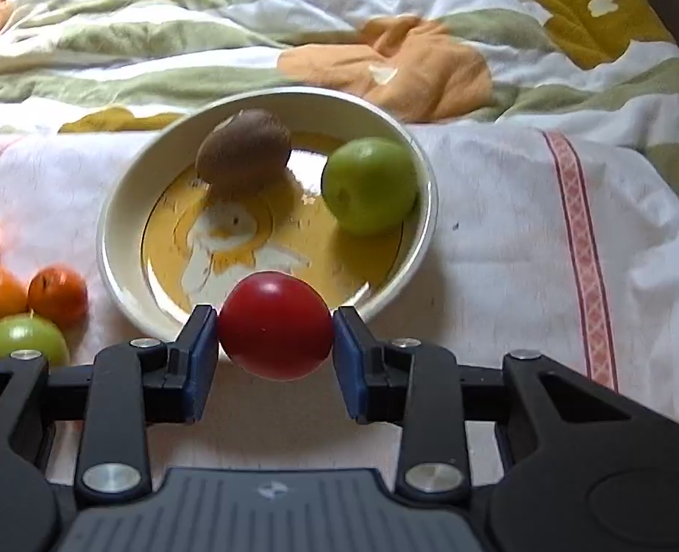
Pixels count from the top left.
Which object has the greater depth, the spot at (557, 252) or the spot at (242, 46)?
The spot at (242, 46).
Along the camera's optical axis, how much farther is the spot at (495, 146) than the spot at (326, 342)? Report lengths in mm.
219 millimeters.
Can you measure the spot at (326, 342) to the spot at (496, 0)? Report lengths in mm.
735 millimeters.
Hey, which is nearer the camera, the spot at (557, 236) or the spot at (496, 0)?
The spot at (557, 236).
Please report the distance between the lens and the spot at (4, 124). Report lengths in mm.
751 millimeters.
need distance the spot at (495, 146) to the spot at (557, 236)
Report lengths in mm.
81 millimeters.
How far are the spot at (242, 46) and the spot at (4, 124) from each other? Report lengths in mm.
417 millimeters.
